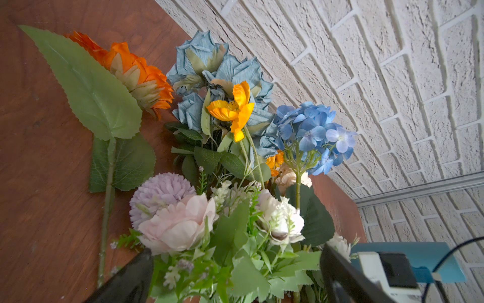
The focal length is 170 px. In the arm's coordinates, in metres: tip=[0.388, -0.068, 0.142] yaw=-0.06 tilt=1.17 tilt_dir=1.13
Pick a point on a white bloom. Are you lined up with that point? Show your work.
White bloom: at (172, 231)
Where the gripper would land, going straight down: (203, 260)
Gap right in the picture ≈ -0.021 m
Gap up in the picture ≈ 0.016 m
Picture right, in the arm's axes = (cos(yaw), sin(yaw)) = (cos(-0.06), sin(-0.06)) = (0.998, -0.060)
Picture up, in the arm's axes = (-sin(yaw), cos(yaw)) = (0.060, 0.998)
Move = gap right × picture right + gap up × picture up = -0.021 × (0.998, -0.060) + 0.016 × (0.060, 0.998) = (-0.020, 0.017) m
Target = tip + move = (0.388, -0.068) + (-0.020, 0.017) = (0.368, -0.051) m
Distance to move = √((-0.020)² + 0.017²) = 0.026 m
Lined up (within 0.02 m)? 0.026 ≥ 0.02, so no
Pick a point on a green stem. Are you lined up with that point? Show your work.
Green stem: at (111, 147)
Where the gripper would land, going straight down: (203, 260)
Gap right in the picture ≈ -0.072 m
Gap up in the picture ≈ 0.092 m
Picture right, in the arm's axes = (cos(yaw), sin(yaw)) = (cos(-0.06), sin(-0.06)) = (0.998, -0.060)
Picture up, in the arm's axes = (-sin(yaw), cos(yaw)) = (0.060, 0.998)
Move = gap right × picture right + gap up × picture up = -0.072 × (0.998, -0.060) + 0.092 × (0.060, 0.998) = (-0.066, 0.096) m
Target = tip + move = (0.388, -0.068) + (-0.066, 0.096) = (0.322, 0.028) m
Distance to move = √((-0.066)² + 0.096²) = 0.116 m
Lined up (within 0.02 m)? 0.116 ≥ 0.02, so no
